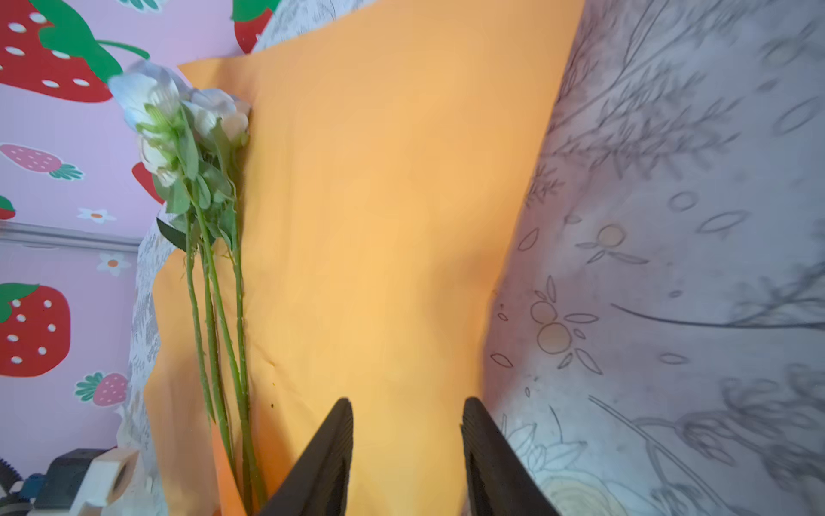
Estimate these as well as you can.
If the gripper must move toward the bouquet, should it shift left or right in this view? Left
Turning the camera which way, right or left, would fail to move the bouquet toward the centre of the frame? Right
